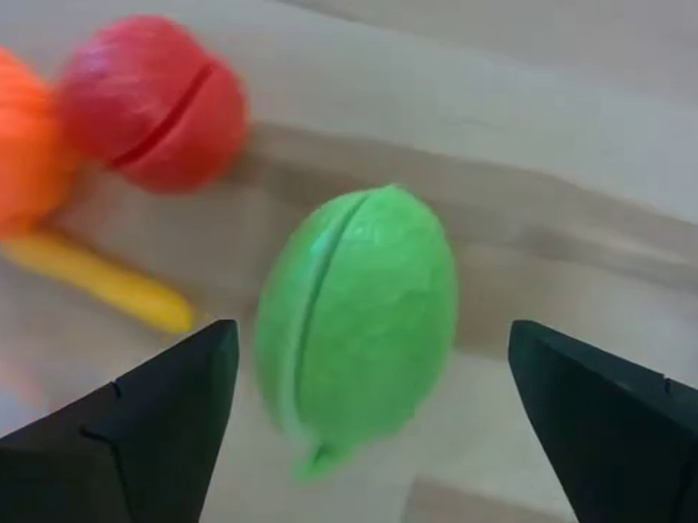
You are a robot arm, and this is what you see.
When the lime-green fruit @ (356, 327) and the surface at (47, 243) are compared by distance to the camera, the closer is the lime-green fruit @ (356, 327).
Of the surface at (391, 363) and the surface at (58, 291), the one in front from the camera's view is the surface at (391, 363).
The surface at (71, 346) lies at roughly 15.7 cm from the camera.
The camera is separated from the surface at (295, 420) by 11.6 cm.
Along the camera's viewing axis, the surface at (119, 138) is 10.8 cm out.
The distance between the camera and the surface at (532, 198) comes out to 14.3 cm.
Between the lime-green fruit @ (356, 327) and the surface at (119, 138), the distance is 6.9 cm.
